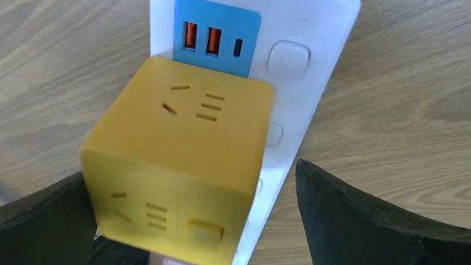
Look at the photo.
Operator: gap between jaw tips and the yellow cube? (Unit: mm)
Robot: 48
